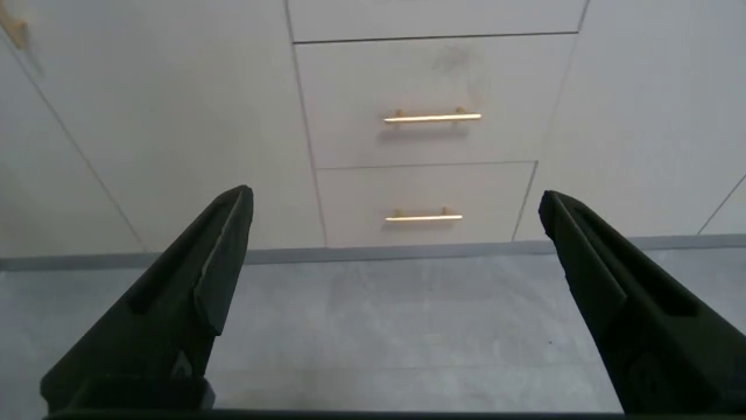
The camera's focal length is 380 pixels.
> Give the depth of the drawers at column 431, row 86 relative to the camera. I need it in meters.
Depth: 0.569 m.
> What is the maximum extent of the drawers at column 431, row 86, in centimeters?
I'd put the drawers at column 431, row 86 at 38.6 cm.
